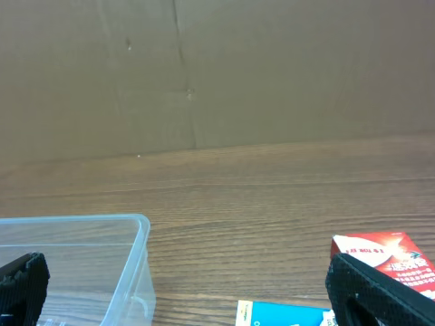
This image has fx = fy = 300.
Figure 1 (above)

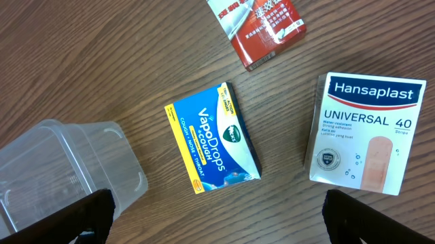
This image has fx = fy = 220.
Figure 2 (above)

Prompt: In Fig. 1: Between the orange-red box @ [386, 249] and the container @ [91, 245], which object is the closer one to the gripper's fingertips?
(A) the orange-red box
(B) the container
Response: B

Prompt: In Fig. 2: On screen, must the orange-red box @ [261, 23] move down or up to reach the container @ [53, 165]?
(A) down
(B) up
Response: A

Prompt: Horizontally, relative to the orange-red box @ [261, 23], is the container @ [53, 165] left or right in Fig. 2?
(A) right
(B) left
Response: B

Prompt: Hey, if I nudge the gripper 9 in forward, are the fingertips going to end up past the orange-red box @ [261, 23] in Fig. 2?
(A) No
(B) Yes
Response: B

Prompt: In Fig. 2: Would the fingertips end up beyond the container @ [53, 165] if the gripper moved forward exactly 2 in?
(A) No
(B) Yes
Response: A

